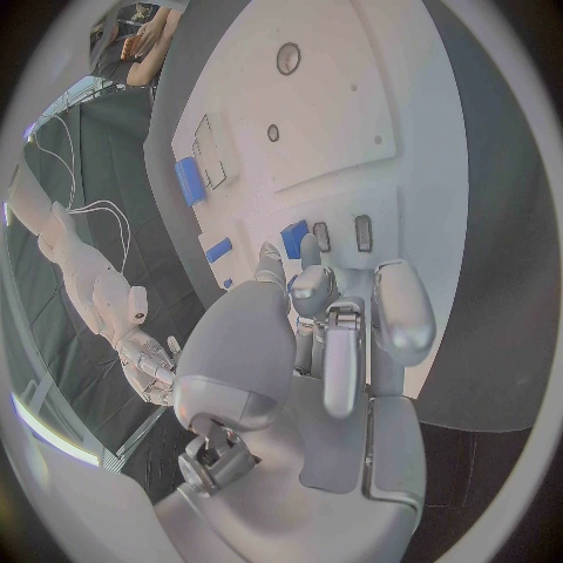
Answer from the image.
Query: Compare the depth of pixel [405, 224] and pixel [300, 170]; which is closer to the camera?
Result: Pixel [405, 224] sits closer.
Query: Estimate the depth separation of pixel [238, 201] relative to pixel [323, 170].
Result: That's about 8.2 cm.
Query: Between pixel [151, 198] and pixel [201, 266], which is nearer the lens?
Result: Should be pixel [201, 266].
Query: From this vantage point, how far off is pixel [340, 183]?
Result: I'd say 10.5 cm.
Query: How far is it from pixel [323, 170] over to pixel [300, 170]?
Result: Estimated: 1.9 cm.
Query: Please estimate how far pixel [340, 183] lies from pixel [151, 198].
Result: Around 111.5 cm.
